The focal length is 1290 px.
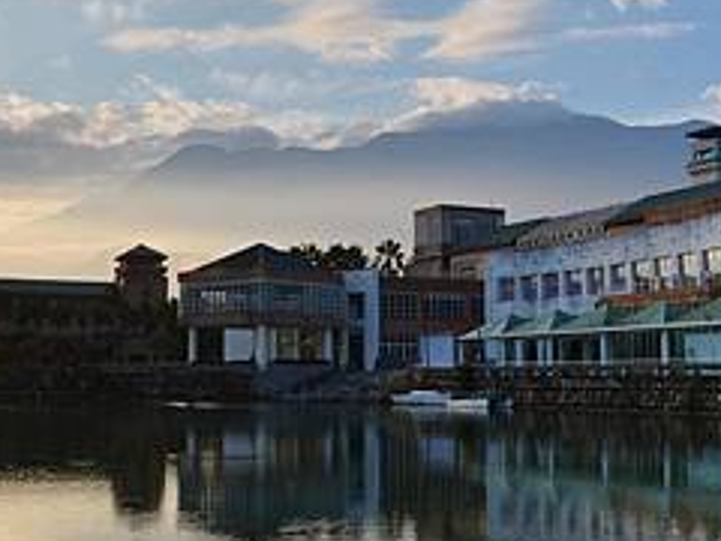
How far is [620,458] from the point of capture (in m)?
44.8

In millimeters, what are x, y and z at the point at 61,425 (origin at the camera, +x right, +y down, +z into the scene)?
(-15534, 8059, 66766)

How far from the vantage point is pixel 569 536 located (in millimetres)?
26330

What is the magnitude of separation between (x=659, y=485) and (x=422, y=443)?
17.6m

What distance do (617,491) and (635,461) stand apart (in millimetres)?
9176

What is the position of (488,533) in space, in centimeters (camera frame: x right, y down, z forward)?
(265, 546, 2667)

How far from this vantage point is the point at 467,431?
60.3 meters

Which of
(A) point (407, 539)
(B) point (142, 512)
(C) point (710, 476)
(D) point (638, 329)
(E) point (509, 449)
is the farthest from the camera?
(D) point (638, 329)

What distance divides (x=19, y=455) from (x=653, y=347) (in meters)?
43.2

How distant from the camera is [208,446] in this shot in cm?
5116

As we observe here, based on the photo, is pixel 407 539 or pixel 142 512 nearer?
pixel 407 539

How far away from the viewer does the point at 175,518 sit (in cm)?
2931

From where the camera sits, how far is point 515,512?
30297 mm

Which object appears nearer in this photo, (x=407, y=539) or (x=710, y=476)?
(x=407, y=539)

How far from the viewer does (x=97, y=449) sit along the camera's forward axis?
50.1 metres

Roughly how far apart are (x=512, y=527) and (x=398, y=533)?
278cm

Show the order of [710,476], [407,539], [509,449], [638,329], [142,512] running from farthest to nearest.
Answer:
1. [638,329]
2. [509,449]
3. [710,476]
4. [142,512]
5. [407,539]

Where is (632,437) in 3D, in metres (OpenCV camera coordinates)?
(11.59, 7.12, 54.80)

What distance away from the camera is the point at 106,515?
29900 millimetres

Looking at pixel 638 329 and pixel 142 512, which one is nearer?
pixel 142 512

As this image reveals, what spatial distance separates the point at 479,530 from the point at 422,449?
2240 centimetres

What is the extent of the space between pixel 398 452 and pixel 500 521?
19388mm

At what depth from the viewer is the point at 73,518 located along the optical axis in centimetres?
2924
